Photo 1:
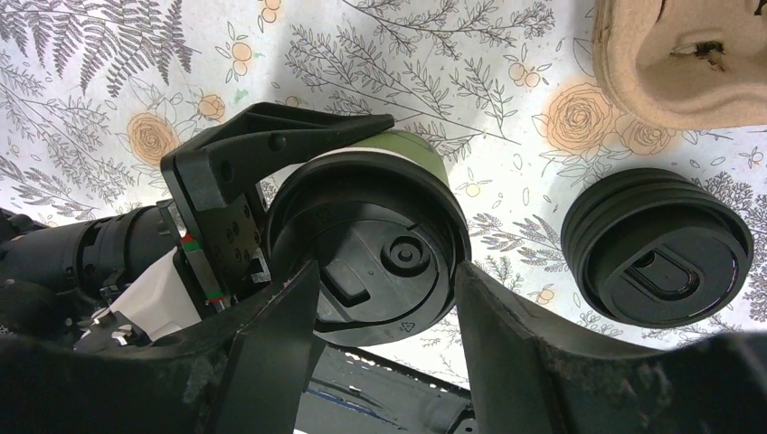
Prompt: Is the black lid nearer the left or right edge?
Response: right

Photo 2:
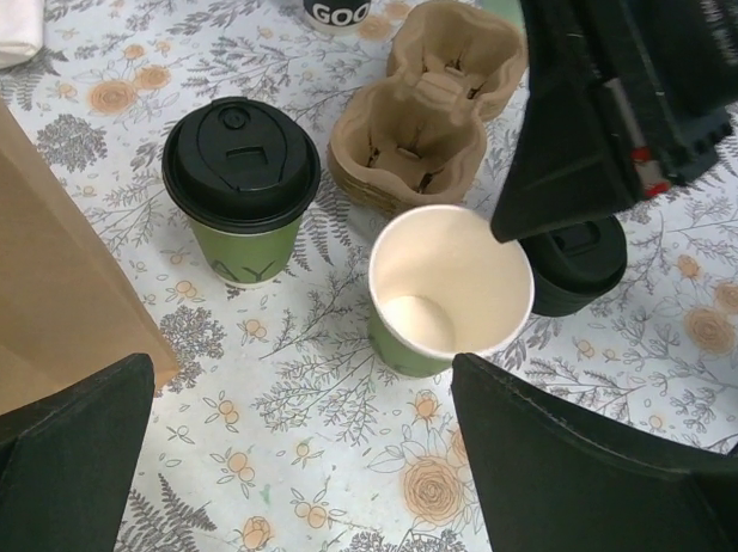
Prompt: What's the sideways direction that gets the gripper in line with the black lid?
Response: left

